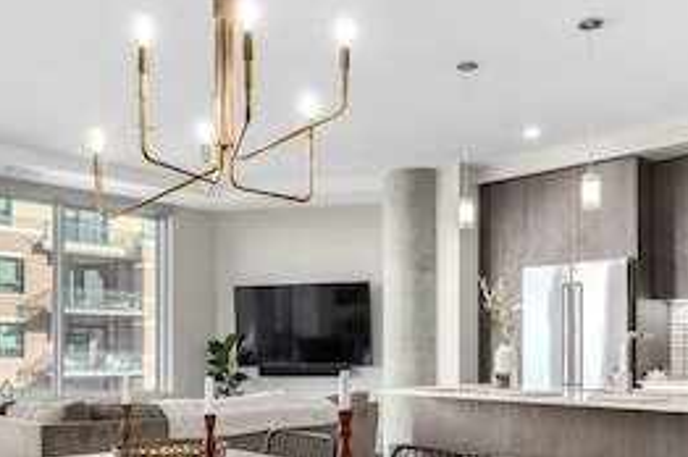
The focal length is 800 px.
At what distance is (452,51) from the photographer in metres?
4.57

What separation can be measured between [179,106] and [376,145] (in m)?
1.65

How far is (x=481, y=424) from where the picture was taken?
14.3 ft

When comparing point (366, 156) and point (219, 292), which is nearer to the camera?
point (366, 156)

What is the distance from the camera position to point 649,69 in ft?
15.6

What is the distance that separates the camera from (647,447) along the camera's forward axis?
3582 millimetres

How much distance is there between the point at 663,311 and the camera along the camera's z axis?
6.14m

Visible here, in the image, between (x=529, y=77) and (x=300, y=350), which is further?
(x=300, y=350)

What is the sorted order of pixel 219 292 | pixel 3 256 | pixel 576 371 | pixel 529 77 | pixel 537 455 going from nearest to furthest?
pixel 537 455, pixel 529 77, pixel 576 371, pixel 3 256, pixel 219 292

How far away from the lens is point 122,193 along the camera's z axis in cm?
801

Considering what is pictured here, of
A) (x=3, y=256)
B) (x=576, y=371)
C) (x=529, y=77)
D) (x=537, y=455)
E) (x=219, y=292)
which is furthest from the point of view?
(x=219, y=292)

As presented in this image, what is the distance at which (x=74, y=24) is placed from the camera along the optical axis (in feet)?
14.2

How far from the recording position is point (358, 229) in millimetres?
8485

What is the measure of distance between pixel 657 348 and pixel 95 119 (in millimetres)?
4577

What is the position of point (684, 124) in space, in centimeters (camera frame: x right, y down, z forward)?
(242, -71, 573)

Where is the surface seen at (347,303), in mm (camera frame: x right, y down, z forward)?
(55, 784, 8128)

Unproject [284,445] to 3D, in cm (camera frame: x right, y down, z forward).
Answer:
(-26, 96, 345)

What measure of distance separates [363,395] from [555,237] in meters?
2.04

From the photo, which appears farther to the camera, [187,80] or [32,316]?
[32,316]

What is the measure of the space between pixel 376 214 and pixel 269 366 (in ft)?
6.41

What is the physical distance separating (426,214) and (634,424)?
3743mm

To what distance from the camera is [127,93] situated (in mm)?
5411

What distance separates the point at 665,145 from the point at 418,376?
2.76 m
